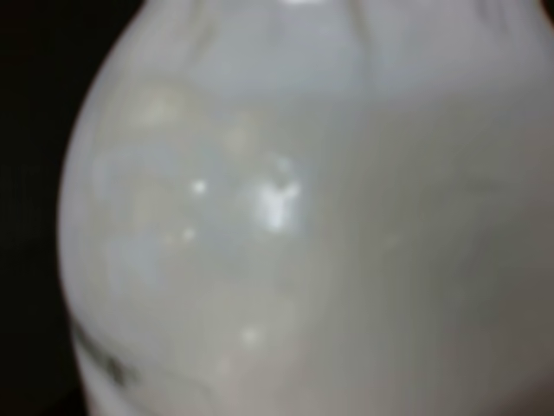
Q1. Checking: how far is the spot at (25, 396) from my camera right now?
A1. about 23.9 cm

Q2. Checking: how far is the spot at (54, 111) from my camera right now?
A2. about 24.1 cm

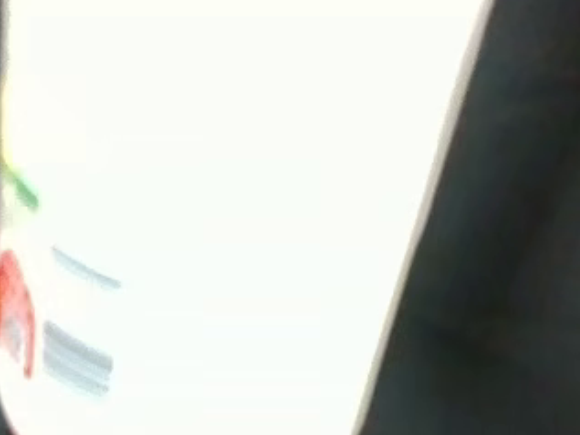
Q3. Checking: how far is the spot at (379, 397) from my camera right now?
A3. about 35.9 cm

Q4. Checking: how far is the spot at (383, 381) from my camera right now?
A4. about 36.1 cm

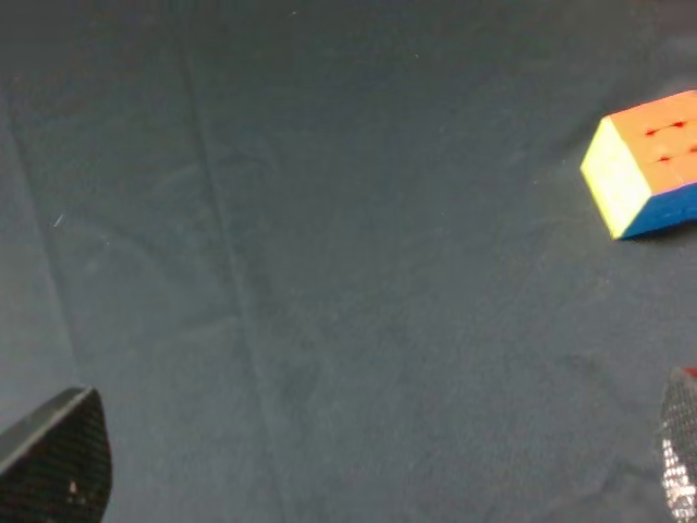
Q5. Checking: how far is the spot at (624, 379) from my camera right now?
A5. about 37.3 cm

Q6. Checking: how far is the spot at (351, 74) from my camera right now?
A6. about 47.7 cm

